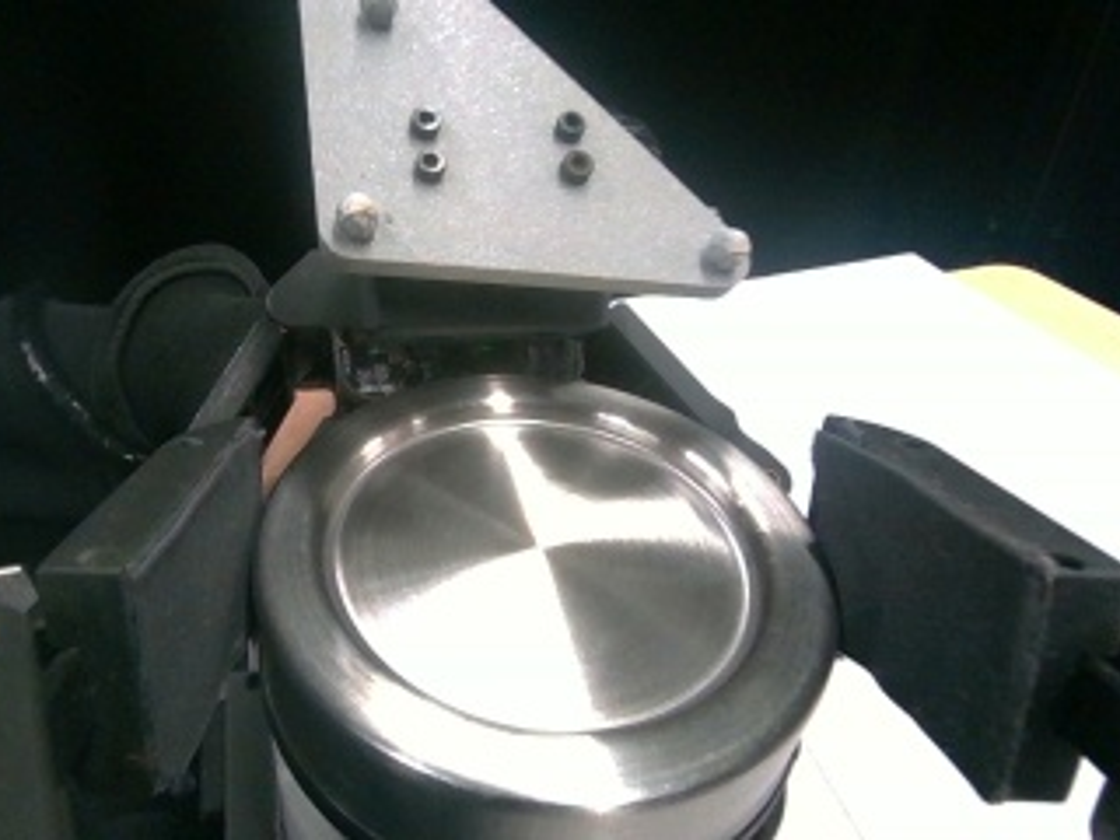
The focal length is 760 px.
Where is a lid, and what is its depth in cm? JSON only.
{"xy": [544, 596], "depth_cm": 8.0}
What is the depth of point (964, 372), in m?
0.469
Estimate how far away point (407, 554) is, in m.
0.083
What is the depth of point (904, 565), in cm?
7.9
